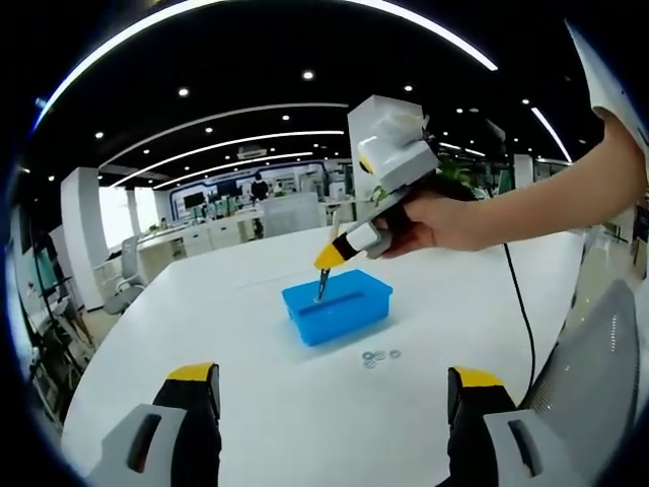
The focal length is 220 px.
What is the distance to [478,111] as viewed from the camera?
8.769 feet

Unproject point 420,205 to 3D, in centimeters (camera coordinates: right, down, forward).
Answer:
(8.2, -5.8, 19.4)

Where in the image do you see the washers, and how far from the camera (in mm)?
(377, 356), 282 mm

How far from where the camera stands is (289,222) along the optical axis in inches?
71.42

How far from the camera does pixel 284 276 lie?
589mm

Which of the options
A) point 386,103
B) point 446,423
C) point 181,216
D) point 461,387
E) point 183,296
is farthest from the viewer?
point 181,216

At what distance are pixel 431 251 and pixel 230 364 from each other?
0.65 metres

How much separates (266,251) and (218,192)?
186.92 inches

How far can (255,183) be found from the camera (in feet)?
14.80

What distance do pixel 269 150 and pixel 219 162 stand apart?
133.1 cm

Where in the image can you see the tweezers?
[321,283]

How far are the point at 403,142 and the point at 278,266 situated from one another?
1.863ft

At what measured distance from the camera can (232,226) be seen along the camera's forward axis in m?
2.27

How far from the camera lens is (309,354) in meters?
0.30

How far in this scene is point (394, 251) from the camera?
0.25 meters

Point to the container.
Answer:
[339, 308]

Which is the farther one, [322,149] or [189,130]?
[322,149]

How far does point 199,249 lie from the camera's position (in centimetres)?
212.0

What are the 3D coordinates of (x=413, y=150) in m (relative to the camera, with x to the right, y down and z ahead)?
(0.073, -0.108, 0.174)

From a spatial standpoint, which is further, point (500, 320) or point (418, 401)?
point (500, 320)
